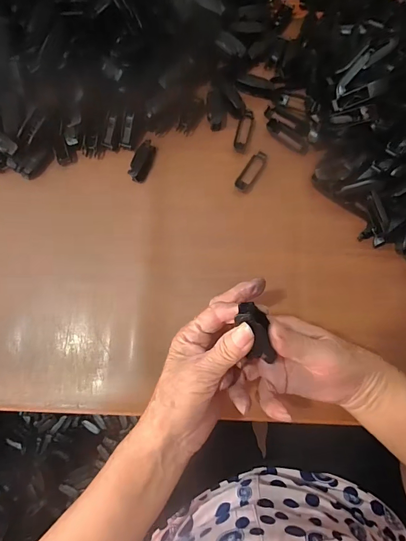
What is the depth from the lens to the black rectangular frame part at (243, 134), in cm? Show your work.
Edges: (249, 110), (238, 153)
Actual span parallel to the image plane ≈ 5.3 cm
Span in pixels = √((249 − 238)² + (153 − 110)²) = 44 px
Focal length ≈ 360 px
Distance from the camera = focal length × actual span ÷ span in pixels = 360 × 5.3 ÷ 44 = 43.4 cm
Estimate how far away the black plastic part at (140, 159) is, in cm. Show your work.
Edges: (150, 141), (133, 181)
Actual span parallel to the image plane ≈ 5.1 cm
Span in pixels = √((150 − 133)² + (181 − 141)²) = 43 px
Distance from the camera = focal length × actual span ÷ span in pixels = 360 × 5.1 ÷ 43 = 42.7 cm
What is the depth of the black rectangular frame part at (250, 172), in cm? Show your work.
Edges: (264, 153), (239, 191)
Actual span parallel to the image plane ≈ 5.3 cm
Span in pixels = √((264 − 239)² + (191 − 153)²) = 45 px
Distance from the camera = focal length × actual span ÷ span in pixels = 360 × 5.3 ÷ 45 = 42.4 cm
